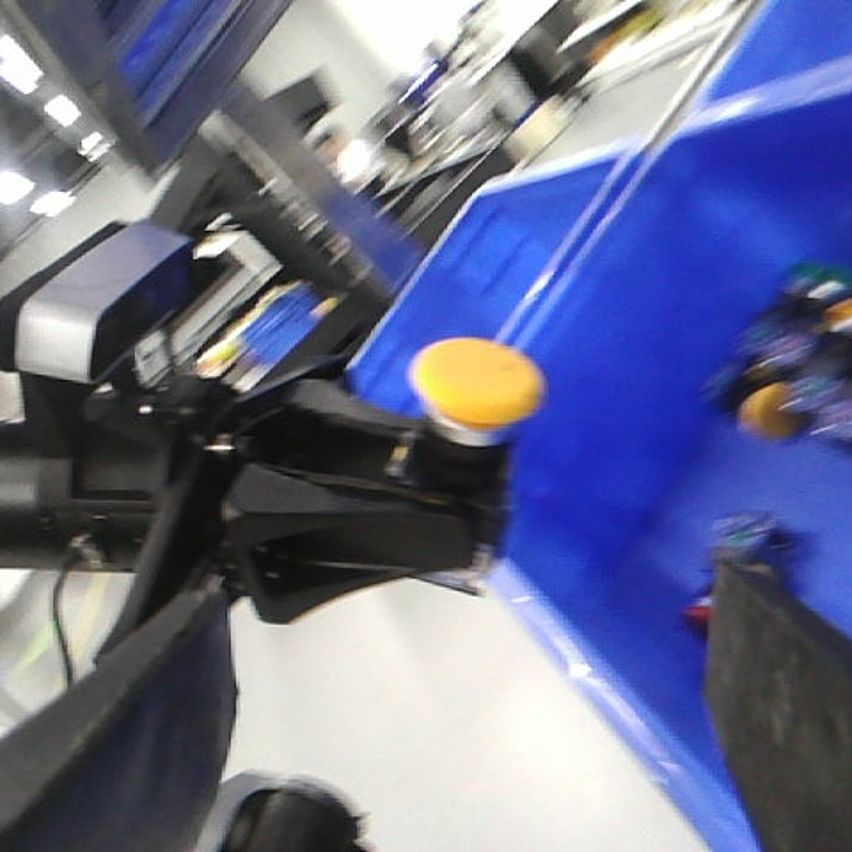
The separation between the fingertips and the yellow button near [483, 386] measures 5.4 inches.
